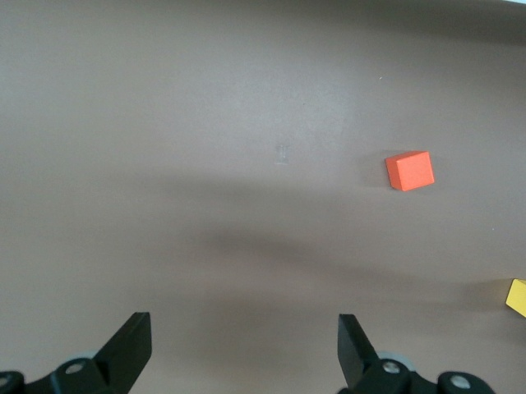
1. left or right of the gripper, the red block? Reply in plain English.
Going by the photo, right.
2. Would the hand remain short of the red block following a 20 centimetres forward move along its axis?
yes
